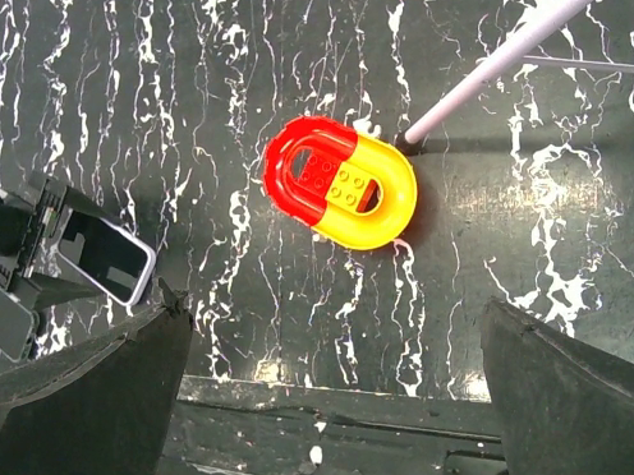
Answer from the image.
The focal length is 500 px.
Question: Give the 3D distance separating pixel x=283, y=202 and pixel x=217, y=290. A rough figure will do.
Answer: 14 cm

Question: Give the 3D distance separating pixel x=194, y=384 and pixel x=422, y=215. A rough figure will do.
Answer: 32 cm

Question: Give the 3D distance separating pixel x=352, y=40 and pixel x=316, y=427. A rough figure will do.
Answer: 39 cm

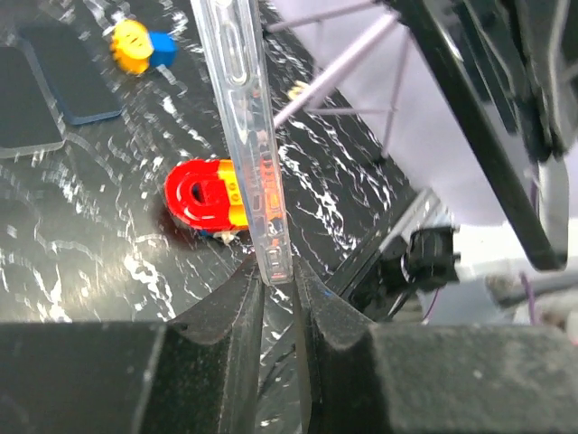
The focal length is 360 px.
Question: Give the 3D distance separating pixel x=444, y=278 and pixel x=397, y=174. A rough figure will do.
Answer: 31 cm

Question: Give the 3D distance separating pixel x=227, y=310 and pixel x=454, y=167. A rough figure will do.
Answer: 77 cm

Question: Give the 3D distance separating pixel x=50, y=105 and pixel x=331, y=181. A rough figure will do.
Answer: 44 cm

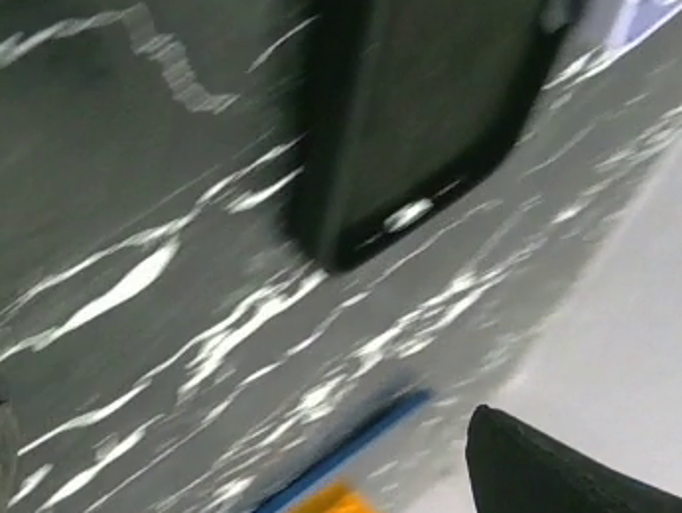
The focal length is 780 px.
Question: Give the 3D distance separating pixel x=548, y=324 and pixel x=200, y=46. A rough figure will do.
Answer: 54 cm

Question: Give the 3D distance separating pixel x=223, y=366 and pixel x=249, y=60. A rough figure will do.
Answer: 10 cm

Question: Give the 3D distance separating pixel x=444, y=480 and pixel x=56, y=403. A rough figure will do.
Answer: 85 cm

